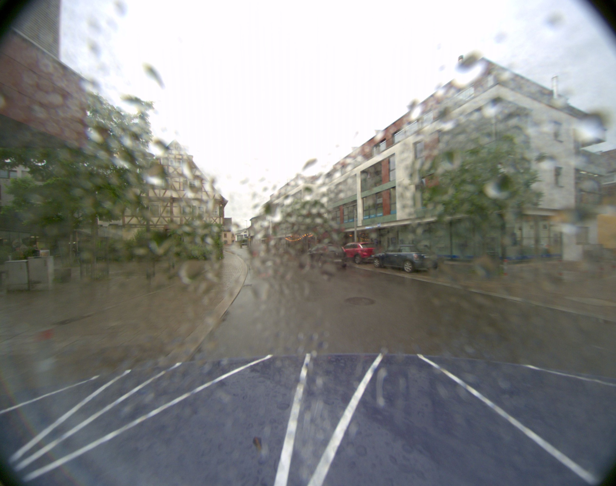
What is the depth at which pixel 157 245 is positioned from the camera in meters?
21.2

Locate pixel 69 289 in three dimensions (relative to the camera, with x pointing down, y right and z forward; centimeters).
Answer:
(159, -868, 785)

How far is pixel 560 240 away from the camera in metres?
15.3

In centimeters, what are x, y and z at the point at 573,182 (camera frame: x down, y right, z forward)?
(-424, 1792, 1467)

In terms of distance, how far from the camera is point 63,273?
839 centimetres

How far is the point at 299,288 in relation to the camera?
25.7 ft

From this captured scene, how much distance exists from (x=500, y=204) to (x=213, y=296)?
11745 mm

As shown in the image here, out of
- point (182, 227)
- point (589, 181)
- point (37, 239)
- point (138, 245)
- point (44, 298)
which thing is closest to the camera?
point (44, 298)

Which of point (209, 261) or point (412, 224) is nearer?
point (412, 224)

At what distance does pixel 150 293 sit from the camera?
24.4ft

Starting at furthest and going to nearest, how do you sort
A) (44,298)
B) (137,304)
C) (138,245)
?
(138,245) > (44,298) > (137,304)

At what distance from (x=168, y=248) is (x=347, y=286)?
706 inches

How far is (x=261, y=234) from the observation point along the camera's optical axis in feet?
149

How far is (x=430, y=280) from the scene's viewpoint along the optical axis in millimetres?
10020

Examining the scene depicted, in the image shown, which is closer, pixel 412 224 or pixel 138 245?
pixel 412 224

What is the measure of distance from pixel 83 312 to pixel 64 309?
2.08 feet

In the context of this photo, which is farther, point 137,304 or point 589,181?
point 589,181

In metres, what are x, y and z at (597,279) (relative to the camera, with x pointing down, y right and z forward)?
(1.41, 11.96, 8.97)

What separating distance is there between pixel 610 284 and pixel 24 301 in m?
20.3

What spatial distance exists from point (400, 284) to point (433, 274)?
346cm

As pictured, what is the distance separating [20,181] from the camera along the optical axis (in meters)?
12.7

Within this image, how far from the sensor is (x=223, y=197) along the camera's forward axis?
1020 inches

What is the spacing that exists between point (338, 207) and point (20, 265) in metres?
25.2
